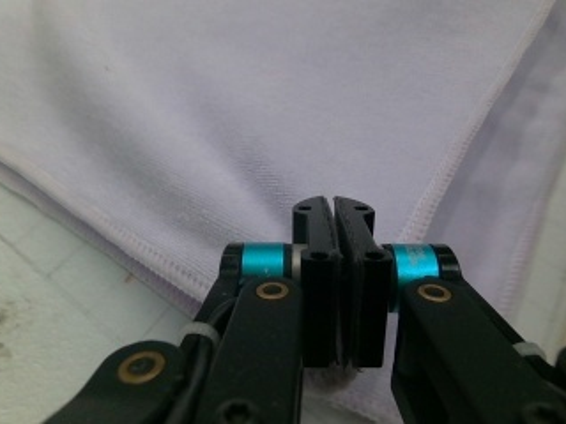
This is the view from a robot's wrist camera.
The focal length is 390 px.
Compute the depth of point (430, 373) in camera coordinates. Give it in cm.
about 6.0cm

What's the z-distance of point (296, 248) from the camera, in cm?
about 8.9cm

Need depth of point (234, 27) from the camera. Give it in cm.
about 22.2cm

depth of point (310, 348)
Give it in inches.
about 3.3in

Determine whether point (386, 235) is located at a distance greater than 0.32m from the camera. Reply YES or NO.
NO

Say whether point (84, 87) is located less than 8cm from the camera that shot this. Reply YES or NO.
NO

